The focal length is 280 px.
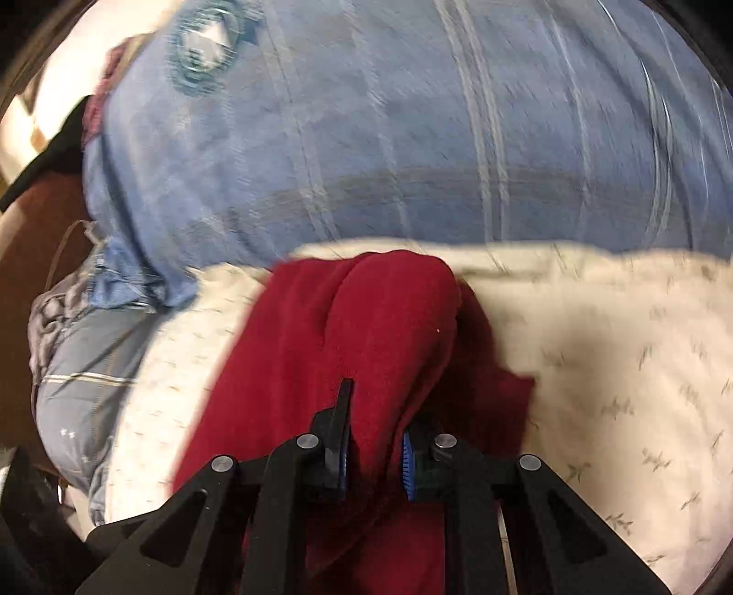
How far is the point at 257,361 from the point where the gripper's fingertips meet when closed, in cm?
10.0

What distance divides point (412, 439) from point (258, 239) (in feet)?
0.93

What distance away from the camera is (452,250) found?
0.730ft

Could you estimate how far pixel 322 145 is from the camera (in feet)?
0.69

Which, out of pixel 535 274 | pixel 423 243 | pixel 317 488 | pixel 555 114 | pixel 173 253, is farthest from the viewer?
pixel 173 253

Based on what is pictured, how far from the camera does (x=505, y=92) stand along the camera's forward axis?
0.452ft

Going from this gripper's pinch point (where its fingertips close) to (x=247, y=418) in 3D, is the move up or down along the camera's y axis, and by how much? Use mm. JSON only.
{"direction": "down", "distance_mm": 34}

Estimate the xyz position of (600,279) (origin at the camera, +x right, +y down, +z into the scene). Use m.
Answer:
(0.191, -0.027, 0.175)

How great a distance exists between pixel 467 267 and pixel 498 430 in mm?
135

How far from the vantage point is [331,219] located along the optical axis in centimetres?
25.3

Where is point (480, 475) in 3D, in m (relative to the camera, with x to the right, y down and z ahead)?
(0.029, 0.043, 0.061)

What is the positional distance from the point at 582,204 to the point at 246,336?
28.8 centimetres

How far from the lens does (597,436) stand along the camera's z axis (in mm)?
114

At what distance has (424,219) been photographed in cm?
22.6

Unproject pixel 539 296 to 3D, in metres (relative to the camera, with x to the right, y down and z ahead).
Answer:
(0.129, -0.012, 0.187)

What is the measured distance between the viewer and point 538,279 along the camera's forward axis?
19.6 cm

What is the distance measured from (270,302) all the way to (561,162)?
0.25m

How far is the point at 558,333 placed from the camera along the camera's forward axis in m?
0.16

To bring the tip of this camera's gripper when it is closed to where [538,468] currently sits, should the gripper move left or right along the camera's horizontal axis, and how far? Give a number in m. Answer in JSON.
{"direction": "right", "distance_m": 0.046}

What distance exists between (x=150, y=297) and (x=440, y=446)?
1.868 ft

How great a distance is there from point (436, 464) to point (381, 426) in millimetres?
22

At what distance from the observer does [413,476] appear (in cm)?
6.8

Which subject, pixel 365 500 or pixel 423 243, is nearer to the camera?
pixel 365 500

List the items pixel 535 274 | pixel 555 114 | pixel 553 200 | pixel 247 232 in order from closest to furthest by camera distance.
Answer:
pixel 555 114 → pixel 553 200 → pixel 535 274 → pixel 247 232

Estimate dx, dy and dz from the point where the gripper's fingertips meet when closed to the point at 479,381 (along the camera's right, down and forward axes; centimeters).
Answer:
(5.5, -0.1, 0.5)

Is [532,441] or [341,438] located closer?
[341,438]

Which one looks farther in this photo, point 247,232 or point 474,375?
point 247,232
